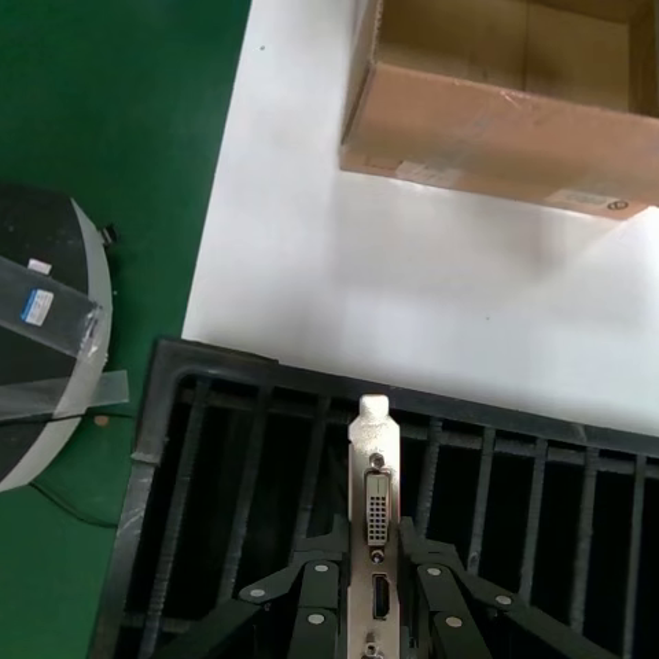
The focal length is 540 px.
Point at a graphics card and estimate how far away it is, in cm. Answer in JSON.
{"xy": [375, 515], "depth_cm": 14.4}
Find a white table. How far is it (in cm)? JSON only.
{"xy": [478, 304], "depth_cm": 52.4}
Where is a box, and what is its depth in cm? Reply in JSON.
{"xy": [492, 131], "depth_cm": 42.0}
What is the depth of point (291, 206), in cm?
51.0
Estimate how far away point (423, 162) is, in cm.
49.0
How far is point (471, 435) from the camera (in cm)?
37.4
